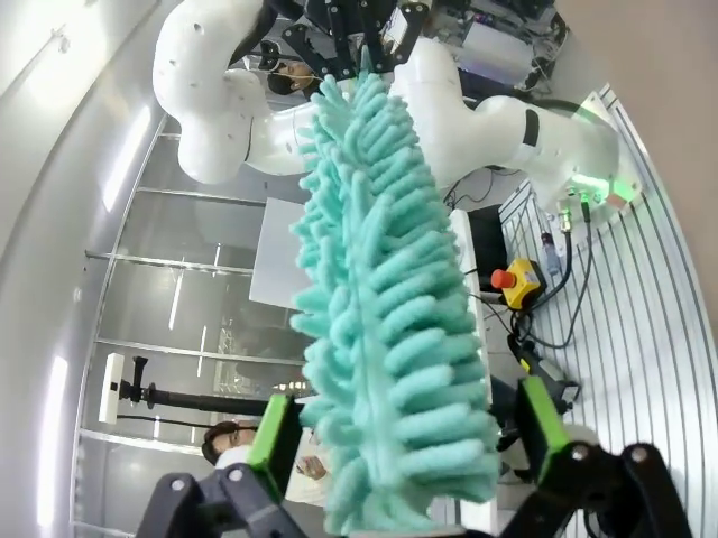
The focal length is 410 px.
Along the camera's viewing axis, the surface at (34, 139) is 63 inches out.
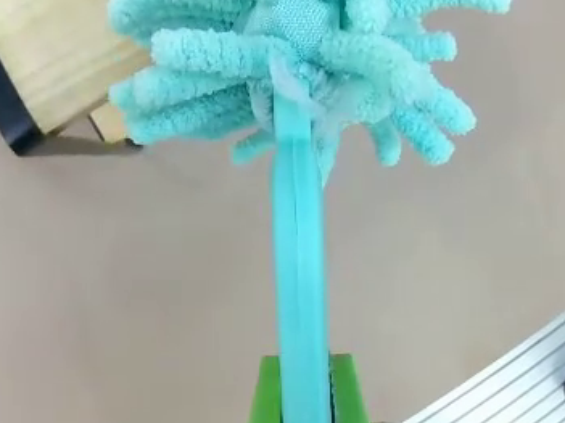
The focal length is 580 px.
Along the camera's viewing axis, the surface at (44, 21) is 6 inches out.
